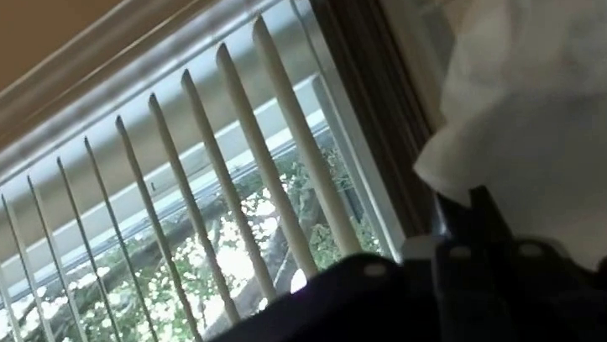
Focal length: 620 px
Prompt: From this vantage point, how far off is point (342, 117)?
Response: About 23.5 centimetres.

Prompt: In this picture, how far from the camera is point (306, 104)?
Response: The depth is 25.3 centimetres.

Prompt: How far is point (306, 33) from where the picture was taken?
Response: About 24.3 centimetres from the camera.

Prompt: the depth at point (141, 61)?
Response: Its depth is about 25.8 centimetres.

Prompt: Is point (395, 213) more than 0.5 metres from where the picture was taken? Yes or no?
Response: no

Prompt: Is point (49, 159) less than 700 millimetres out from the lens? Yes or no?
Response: yes

